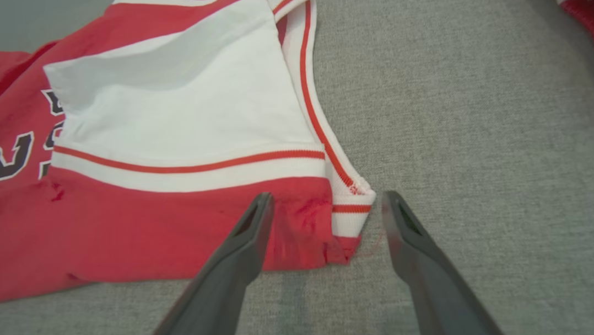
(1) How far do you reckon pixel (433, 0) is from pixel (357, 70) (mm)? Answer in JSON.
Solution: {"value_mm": 77}
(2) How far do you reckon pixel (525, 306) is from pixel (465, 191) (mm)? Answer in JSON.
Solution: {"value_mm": 50}
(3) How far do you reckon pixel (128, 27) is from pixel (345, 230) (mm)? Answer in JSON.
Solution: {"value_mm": 230}
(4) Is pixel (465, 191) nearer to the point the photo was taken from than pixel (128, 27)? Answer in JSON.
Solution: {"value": true}
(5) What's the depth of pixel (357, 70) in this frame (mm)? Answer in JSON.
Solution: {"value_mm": 161}
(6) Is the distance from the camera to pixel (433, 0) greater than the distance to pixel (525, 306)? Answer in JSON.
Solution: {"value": true}
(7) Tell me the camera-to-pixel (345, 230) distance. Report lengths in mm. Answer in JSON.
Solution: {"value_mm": 117}
